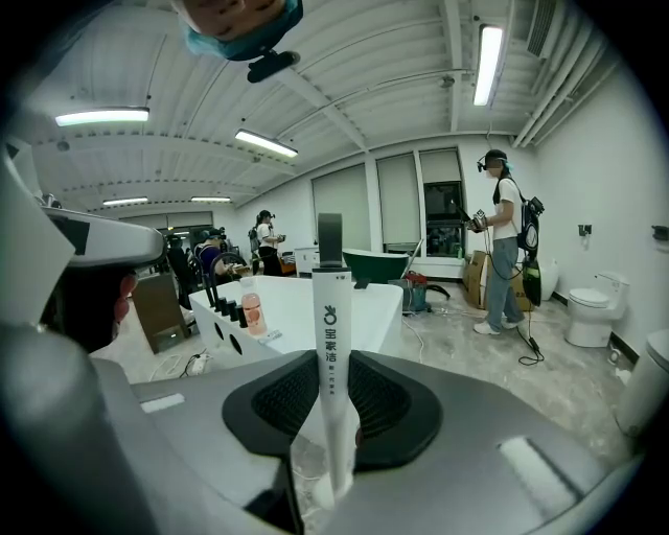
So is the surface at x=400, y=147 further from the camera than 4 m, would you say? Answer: no
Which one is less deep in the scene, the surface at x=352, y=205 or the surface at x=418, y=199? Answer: It's the surface at x=418, y=199.
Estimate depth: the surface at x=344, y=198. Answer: I'd say 3.38 m.
